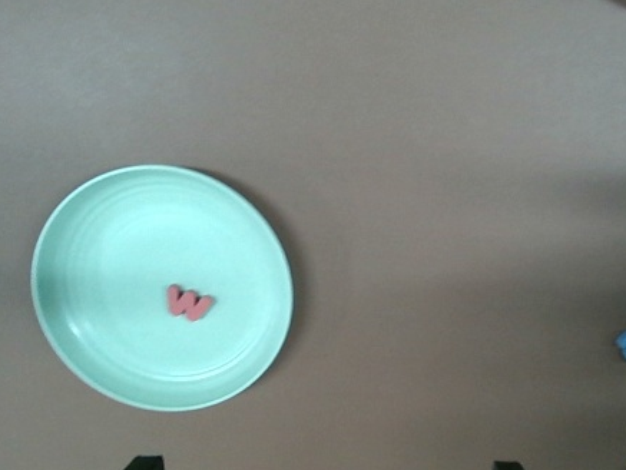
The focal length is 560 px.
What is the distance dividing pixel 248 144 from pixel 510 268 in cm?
23.5

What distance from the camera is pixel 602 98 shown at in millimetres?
420

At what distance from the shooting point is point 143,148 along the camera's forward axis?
446 mm

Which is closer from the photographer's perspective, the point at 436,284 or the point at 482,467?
the point at 436,284

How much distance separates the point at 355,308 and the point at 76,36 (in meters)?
0.294

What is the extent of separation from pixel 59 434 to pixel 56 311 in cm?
12.5

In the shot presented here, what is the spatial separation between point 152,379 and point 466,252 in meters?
0.283

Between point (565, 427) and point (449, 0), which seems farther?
point (565, 427)

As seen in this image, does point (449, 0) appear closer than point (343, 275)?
Yes

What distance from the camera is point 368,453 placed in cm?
48.9

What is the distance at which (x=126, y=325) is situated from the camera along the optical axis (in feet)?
1.540

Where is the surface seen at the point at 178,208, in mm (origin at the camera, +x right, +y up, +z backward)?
(-104, 20, -447)

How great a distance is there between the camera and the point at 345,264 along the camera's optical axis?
455mm

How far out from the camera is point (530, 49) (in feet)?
1.365

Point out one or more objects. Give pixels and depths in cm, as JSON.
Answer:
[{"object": "green plate", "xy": [103, 258], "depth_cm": 46.0}]

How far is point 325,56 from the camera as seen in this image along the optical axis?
426 mm

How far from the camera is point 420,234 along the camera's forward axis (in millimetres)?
447

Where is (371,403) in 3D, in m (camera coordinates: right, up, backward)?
(0.052, -0.149, -0.478)
